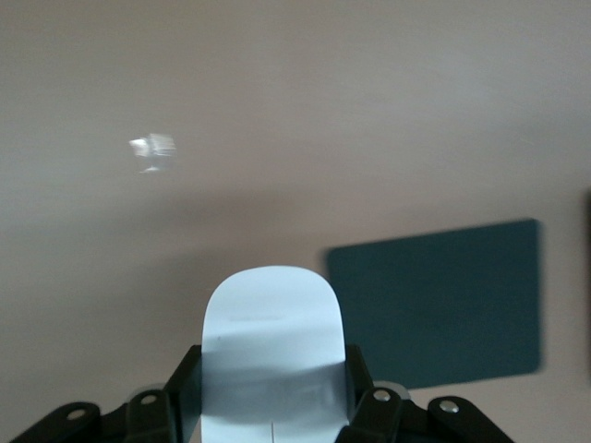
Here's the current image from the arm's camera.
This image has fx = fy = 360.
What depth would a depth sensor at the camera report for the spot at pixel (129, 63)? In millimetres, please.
The spot at pixel (129, 63) has a depth from the camera of 300 mm.
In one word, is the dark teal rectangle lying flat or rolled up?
Flat
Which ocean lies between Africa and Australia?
The Indian Ocean lies between Africa and Australia.
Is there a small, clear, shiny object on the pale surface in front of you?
Yes, a small see-through object is catching the light on the surface.
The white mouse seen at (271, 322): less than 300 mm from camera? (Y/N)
Y.
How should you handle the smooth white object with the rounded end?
I should hold it gently by its sides so that I don't scratch or crack its smooth shell.
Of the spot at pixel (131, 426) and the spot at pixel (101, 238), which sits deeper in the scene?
Between the spot at pixel (131, 426) and the spot at pixel (101, 238), the more distant from the lens is the spot at pixel (101, 238).
